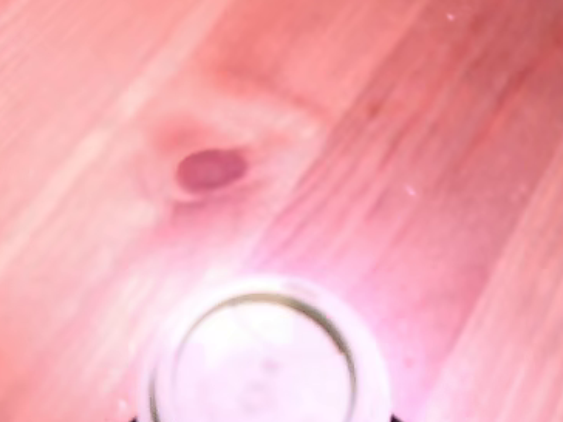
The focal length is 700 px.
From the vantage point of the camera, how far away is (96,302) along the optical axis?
0.14 metres

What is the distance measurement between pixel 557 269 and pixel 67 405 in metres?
0.11

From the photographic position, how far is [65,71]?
0.17 metres

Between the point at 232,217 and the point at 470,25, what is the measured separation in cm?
8.3

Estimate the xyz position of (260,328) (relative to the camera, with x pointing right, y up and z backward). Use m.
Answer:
(-0.003, -0.017, -0.104)

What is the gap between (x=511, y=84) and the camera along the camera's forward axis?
0.18m

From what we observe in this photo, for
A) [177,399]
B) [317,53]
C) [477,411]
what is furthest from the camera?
[317,53]

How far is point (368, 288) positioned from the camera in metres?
0.15

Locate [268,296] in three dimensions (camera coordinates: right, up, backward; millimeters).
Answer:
(-2, -13, -105)

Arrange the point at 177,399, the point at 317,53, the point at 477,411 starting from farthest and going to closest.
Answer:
the point at 317,53, the point at 477,411, the point at 177,399

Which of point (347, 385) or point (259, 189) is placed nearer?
point (347, 385)

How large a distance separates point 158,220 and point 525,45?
0.10m

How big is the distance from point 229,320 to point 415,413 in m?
0.06

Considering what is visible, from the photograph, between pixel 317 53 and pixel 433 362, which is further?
pixel 317 53

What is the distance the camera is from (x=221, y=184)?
157mm

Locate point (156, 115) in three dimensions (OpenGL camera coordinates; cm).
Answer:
(-2.9, 2.2, -16.3)

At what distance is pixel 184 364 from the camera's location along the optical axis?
0.10 meters

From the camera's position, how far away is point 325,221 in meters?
0.16

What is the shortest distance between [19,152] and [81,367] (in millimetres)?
52

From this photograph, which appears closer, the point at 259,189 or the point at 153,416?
the point at 153,416

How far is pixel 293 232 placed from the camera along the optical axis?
0.15 metres

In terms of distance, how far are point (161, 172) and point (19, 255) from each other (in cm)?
3.6

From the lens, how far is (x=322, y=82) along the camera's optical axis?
17.3 cm
